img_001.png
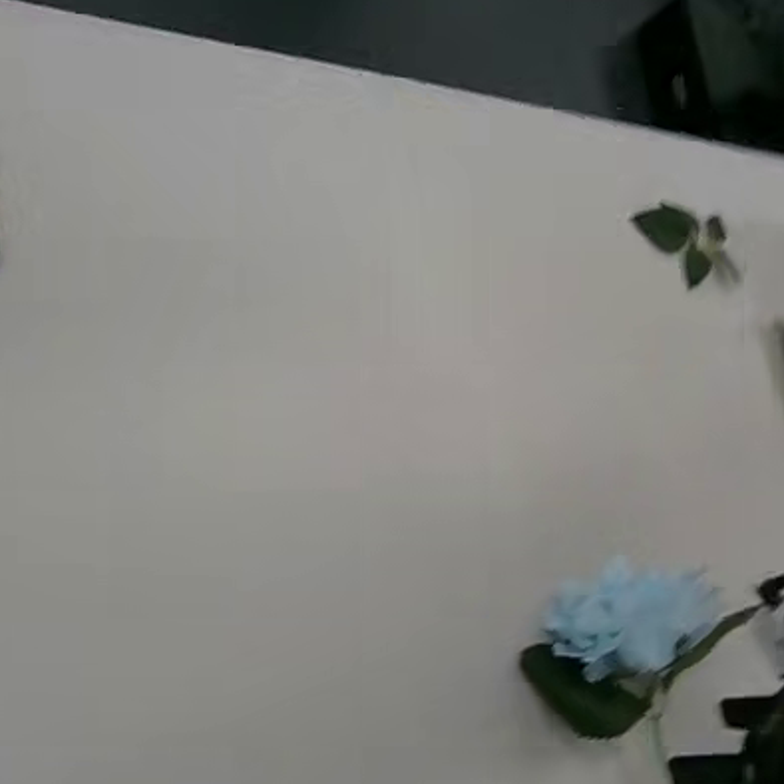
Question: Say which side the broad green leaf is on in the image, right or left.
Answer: Right

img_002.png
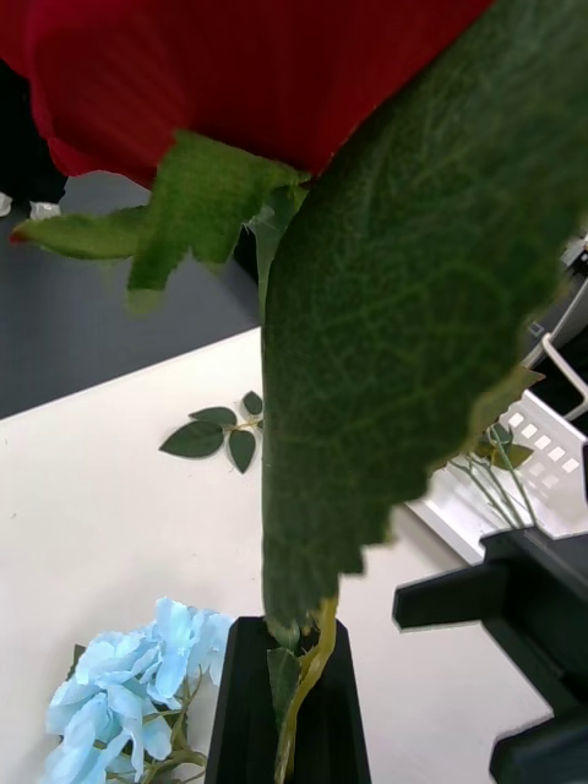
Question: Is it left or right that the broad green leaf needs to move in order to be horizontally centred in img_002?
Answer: Right

